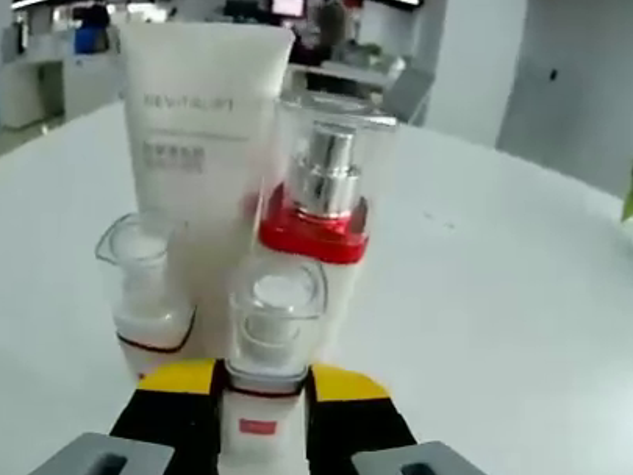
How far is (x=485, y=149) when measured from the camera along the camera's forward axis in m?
0.87

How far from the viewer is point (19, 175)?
32.0 centimetres

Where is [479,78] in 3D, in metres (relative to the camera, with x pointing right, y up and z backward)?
(1.329, 1.192, -2.172)

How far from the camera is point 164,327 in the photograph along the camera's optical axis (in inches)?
4.07

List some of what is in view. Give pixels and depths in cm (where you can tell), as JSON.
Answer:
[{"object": "tall white tube", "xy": [202, 149], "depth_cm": 10.0}, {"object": "white table", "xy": [558, 289]}, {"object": "pump bottle", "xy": [321, 196], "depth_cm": 10.5}, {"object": "small clear-capped bottle", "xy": [274, 344]}]

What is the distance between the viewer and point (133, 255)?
9.7cm

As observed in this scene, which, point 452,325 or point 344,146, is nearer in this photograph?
point 344,146

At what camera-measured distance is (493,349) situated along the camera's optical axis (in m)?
0.25

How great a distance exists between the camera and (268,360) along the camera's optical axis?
0.318 ft

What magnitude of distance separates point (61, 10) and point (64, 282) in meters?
5.19

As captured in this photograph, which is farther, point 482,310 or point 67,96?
point 67,96

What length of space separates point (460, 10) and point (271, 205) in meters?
2.69

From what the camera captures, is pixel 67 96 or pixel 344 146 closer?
pixel 344 146

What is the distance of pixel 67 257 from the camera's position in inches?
9.20

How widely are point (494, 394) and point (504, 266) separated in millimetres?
197

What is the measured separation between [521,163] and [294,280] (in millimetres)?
1015

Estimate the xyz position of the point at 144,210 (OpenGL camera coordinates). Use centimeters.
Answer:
(-6.0, 0.9, -10.6)

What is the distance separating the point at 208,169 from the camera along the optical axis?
0.340 feet
